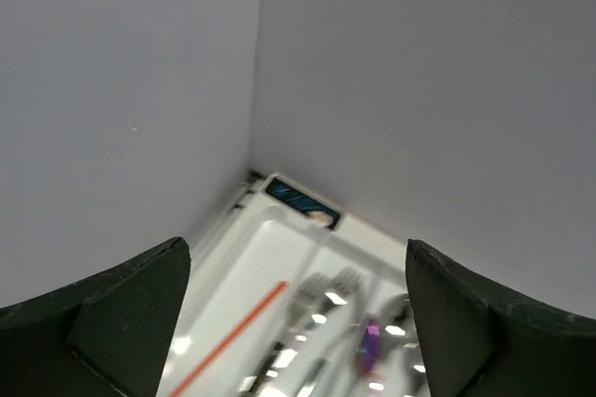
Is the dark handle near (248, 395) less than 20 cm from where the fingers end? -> no
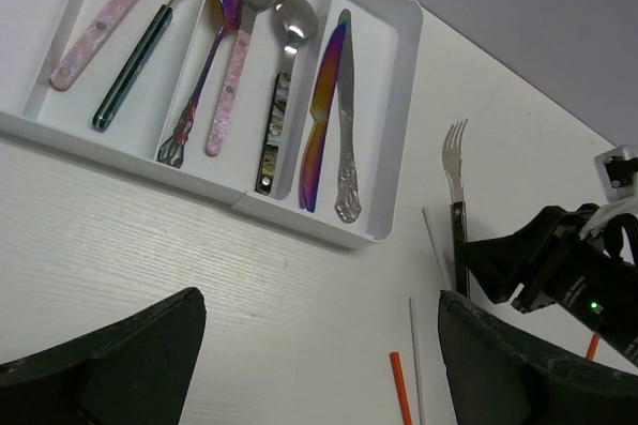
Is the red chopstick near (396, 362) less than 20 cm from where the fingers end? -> no
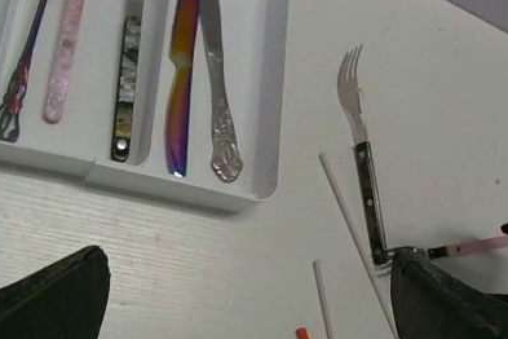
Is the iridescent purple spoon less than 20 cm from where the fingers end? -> no
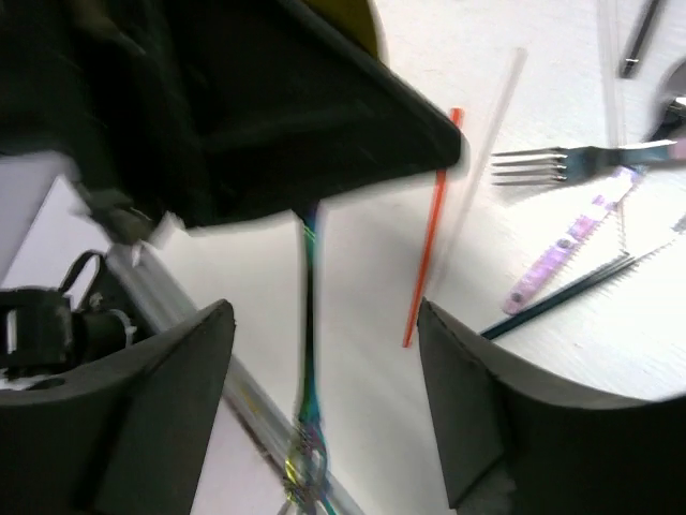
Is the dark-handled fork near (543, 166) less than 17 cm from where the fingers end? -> no
